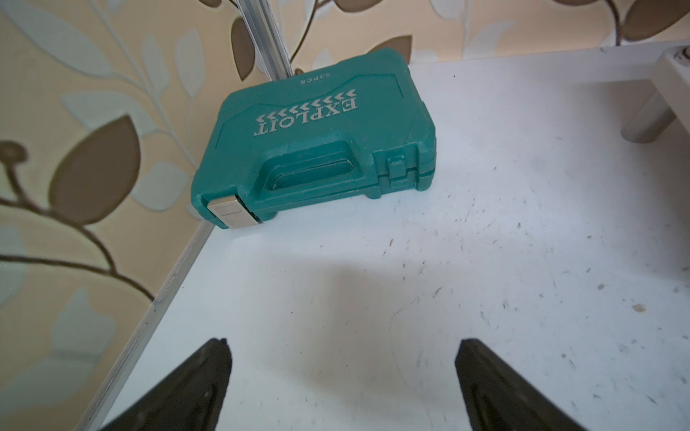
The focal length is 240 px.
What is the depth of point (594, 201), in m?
0.203
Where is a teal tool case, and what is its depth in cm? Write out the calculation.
Pixel: (317, 148)
Endpoints: (201, 161), (429, 114)
Apparent size = √((429 − 201)² + (161 − 114)²) = 233 px
Physical size ≈ 23.3 cm
Depth = focal length × physical size / apparent size = 240 × 23.3 / 233 = 24.0 cm
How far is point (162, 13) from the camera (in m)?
0.271
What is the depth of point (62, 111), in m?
0.205
